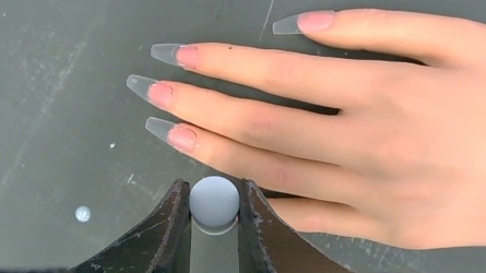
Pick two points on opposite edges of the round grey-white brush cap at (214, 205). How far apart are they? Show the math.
Real size ≈ 1.7 cm
Edge pixels: (210, 176), (219, 233)
Apparent size = √((219 - 210)² + (233 - 176)²) = 58 px
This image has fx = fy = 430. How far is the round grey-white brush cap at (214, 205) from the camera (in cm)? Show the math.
Distance = focal length · real size / apparent size = 430 · 1.7 / 58 = 12.6 cm
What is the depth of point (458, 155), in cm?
14.1
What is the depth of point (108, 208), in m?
0.184
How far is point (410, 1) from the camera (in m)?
0.178
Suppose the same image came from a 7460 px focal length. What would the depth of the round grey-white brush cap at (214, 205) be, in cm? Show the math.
Distance = focal length · real size / apparent size = 7460 · 1.7 / 58 = 218.7 cm
